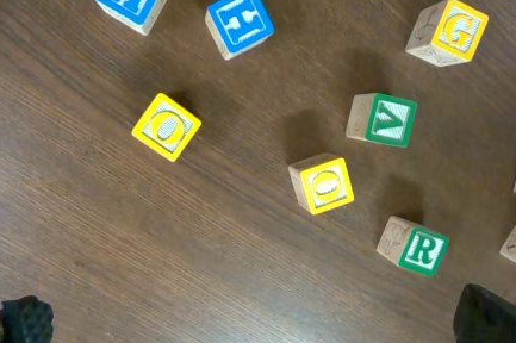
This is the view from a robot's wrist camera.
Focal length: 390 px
How much distance separates the camera from the wooden letter block at (318, 173)?
(1) 245 millimeters
(2) 599 millimeters
(3) 937 millimeters
(4) 383 millimeters
1
Work out how far the yellow block at (167, 125) is from the camera's viewpoint.
(1) 228 millimeters
(2) 451 millimeters
1
Does the yellow block at (167, 125) measure less than 54 millimeters from side to side?
(1) No
(2) Yes
2
